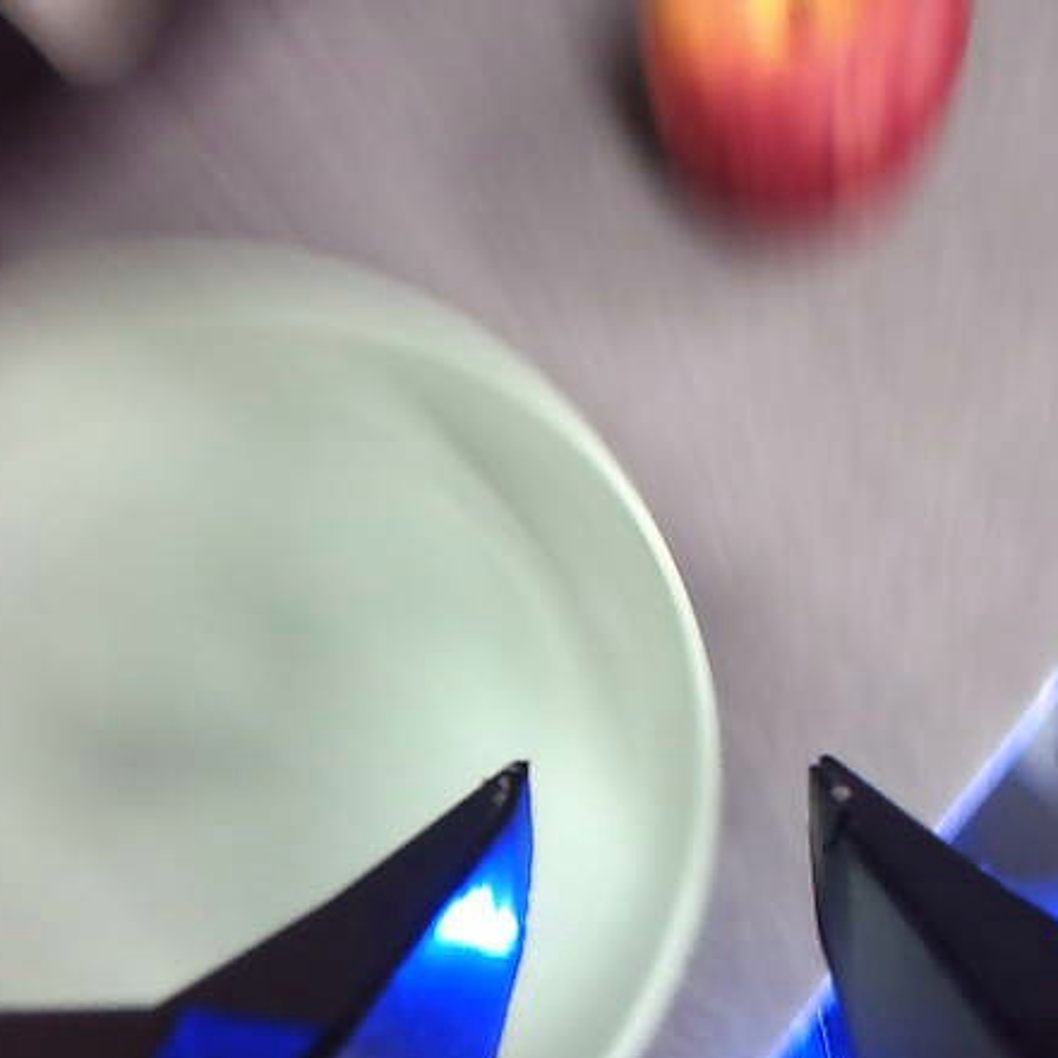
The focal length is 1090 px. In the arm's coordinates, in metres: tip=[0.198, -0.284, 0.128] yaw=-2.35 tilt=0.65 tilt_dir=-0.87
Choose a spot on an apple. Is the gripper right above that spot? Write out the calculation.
Apple: at (795, 106)
Spot straight below the gripper: (641, 842)
Gap right in the image ≈ 0.029 m
Gap up in the image ≈ 0.145 m
Image right, in the arm's axes = (cos(yaw), sin(yaw)) = (cos(-2.35), sin(-2.35)) = (-0.703, -0.711)
Image up, in the arm's axes = (-sin(yaw), cos(yaw)) = (0.711, -0.703)
Move = gap right · image right + gap up · image up = 0.029 · (-0.703, -0.711) + 0.145 · (0.711, -0.703) = (0.083, -0.123) m
Target = tip + move = (0.198, -0.284) + (0.083, -0.123) = (0.281, -0.407) m
Length of the move = √(0.083² + (-0.123)²) = 0.148 m
Lined up (within 0.02 m)? 0.148 ≥ 0.02, so no
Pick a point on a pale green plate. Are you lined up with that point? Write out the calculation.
Pale green plate: at (262, 557)
Spot straight below the gripper: (641, 842)
Gap right in the image ≈ -0.087 m
Gap up in the image ≈ 0.063 m
Image right, in the arm's axes = (cos(yaw), sin(yaw)) = (cos(-2.35), sin(-2.35)) = (-0.703, -0.711)
Image up, in the arm's axes = (-sin(yaw), cos(yaw)) = (0.711, -0.703)
Move = gap right · image right + gap up · image up = -0.087 · (-0.703, -0.711) + 0.063 · (0.711, -0.703) = (0.106, 0.018) m
Target = tip + move = (0.198, -0.284) + (0.106, 0.018) = (0.304, -0.266) m
Length of the move = √(0.106² + 0.018²) = 0.108 m
Lined up (within 0.02 m)? 0.108 ≥ 0.02, so no
